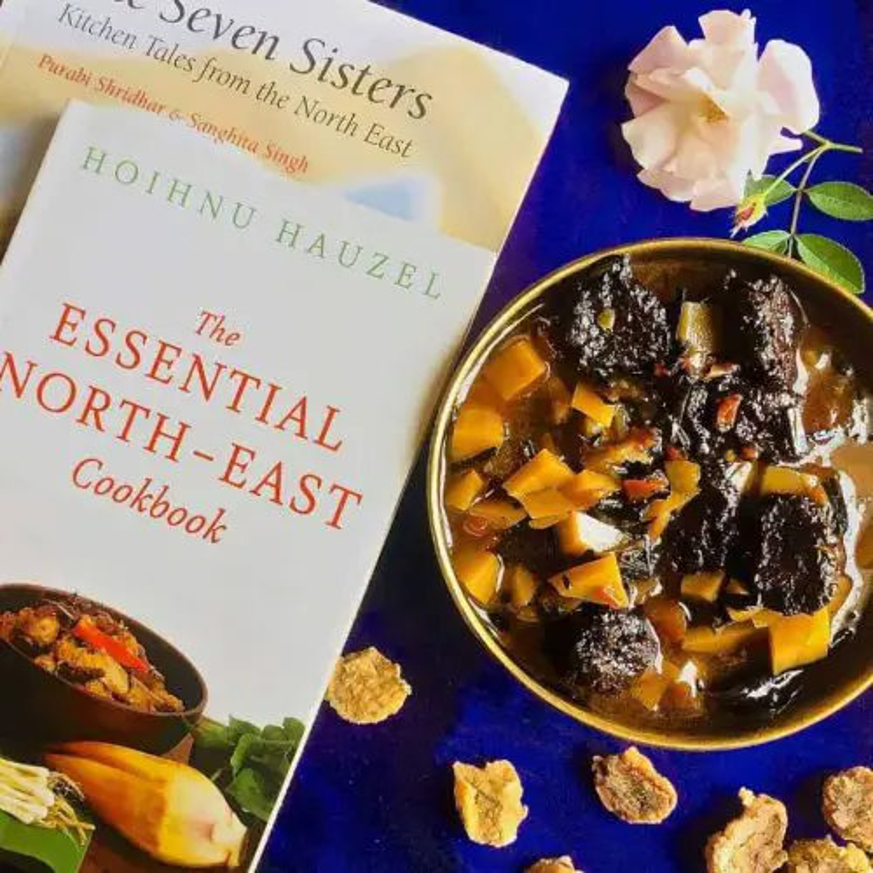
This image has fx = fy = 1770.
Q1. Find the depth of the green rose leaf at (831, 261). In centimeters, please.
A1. ~52.3 centimetres

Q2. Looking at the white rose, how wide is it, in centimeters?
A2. ~5.9 centimetres

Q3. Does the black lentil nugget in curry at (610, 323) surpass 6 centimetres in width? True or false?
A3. false

